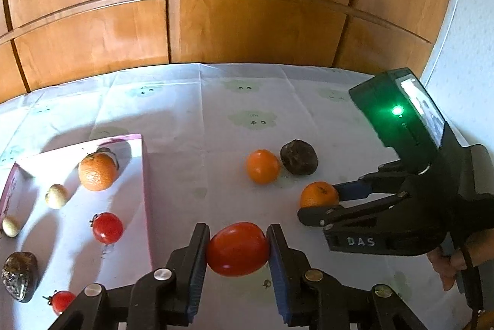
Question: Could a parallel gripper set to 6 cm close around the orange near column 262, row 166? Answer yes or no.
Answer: yes

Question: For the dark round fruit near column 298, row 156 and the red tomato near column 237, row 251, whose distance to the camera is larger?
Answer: the dark round fruit

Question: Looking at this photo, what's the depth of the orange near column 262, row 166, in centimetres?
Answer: 23.9 cm

